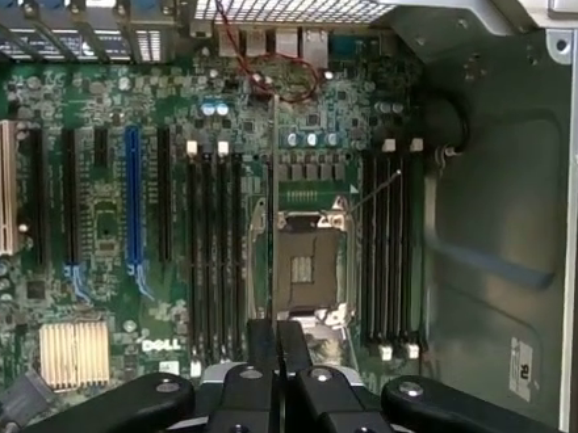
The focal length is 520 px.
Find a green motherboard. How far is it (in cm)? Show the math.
Position in the image: (184, 206)
Edges: (183, 62), (198, 376)
Apparent size = √((198 - 183)² + (376 - 62)²) = 314 px
Physical size ≈ 21.8 cm
Depth = focal length · physical size / apparent size = 520 · 21.8 / 314 = 36.1 cm
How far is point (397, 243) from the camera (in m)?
0.376
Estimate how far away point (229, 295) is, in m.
0.362
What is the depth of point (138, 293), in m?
0.355
